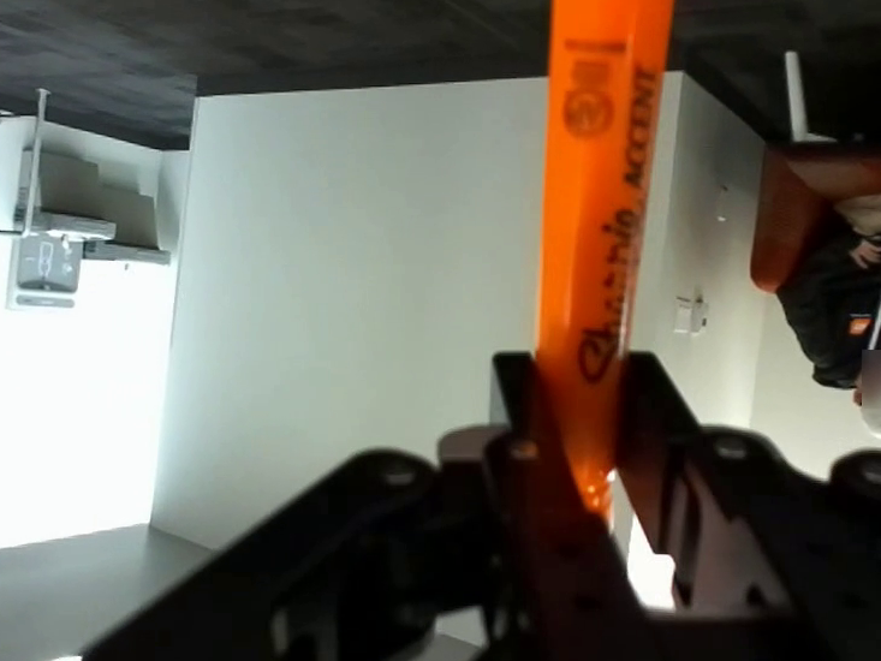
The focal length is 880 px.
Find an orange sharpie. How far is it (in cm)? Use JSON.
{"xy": [611, 28], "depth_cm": 12.7}
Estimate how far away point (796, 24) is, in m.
2.85
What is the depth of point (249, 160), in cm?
443.8
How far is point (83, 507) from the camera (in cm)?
502.4
